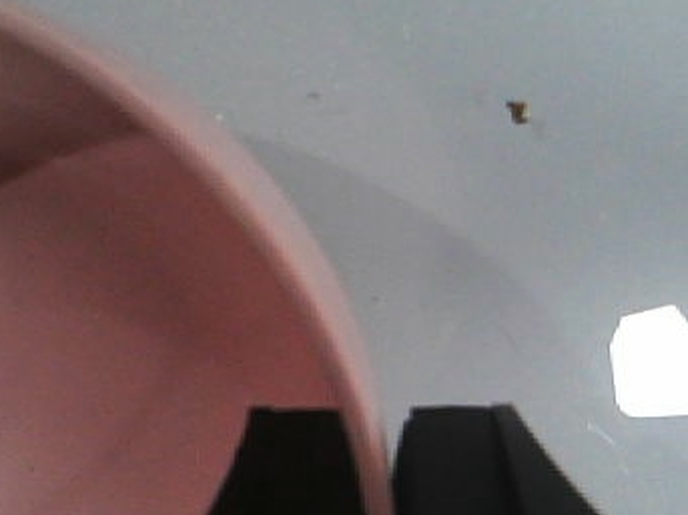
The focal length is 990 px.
Tell which is farther away: the spot at pixel (404, 249) or the spot at pixel (271, 459).
The spot at pixel (404, 249).

Give the range difference of the spot at pixel (105, 299) relative to the spot at pixel (570, 489). Use centimeters. Roughly is fine. Write numbers in words.
Seven centimetres.

Using depth, how far is the spot at pixel (570, 489) from the spot at pixel (221, 227)? Use centimeters. Roughly is fine. Write numbers in words.
Eight centimetres.

Depth estimate for the spot at pixel (221, 227), please. Use centimeters. Roughly is fine. Write numbers in words.
Fifteen centimetres.

Please report the distance between the lens and the spot at pixel (350, 177). Use centimeters. Roughly is fine. Write numbers in words.
Seventeen centimetres.

